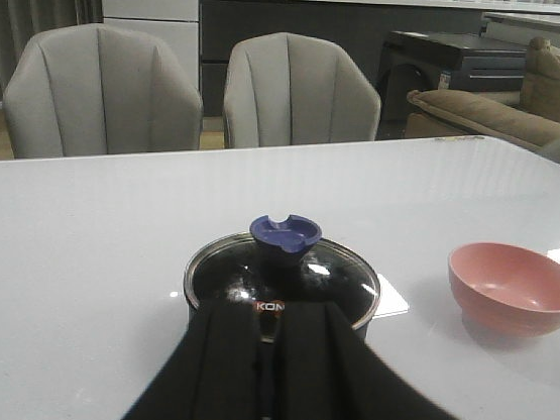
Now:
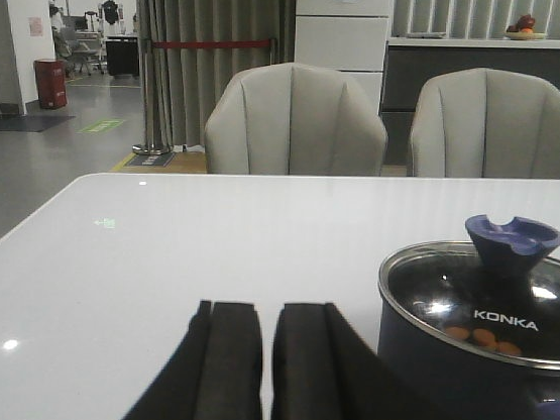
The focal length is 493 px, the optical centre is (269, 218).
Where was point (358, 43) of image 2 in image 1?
out of view
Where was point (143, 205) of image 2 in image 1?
out of view
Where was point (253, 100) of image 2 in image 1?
[56, 66]
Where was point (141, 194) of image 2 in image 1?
out of view
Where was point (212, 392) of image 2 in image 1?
on the gripper
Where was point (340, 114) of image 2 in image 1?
[154, 81]
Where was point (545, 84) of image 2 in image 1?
[337, 49]
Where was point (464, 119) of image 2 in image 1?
[272, 83]
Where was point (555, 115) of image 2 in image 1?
[346, 79]
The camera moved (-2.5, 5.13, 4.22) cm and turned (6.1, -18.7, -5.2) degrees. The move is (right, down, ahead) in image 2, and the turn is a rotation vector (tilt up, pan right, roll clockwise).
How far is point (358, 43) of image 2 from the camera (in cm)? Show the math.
Match in image 1: out of view, so can't triangulate
Estimated depth ≈ 285.1 cm
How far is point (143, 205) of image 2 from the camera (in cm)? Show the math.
Match in image 1: out of view, so can't triangulate
Estimated depth ≈ 74.9 cm
